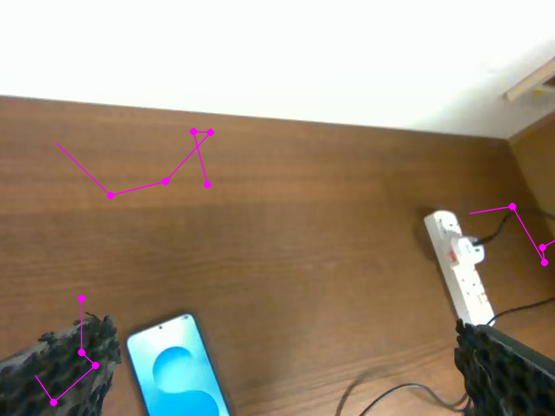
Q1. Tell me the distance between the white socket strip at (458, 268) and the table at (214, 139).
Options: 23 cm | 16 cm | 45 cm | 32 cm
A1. 45 cm

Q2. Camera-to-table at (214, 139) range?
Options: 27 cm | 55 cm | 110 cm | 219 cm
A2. 55 cm

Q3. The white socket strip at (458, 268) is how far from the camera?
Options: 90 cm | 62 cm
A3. 62 cm

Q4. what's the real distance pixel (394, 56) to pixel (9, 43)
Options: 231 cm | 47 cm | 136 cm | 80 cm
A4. 47 cm

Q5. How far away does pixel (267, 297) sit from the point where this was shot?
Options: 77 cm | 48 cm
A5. 48 cm

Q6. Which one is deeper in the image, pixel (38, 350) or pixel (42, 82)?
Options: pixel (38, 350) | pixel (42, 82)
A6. pixel (42, 82)

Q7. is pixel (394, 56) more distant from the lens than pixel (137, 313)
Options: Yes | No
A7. Yes

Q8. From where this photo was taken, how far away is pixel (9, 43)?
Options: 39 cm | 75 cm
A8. 39 cm

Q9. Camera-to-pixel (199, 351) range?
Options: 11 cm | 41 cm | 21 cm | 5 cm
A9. 41 cm

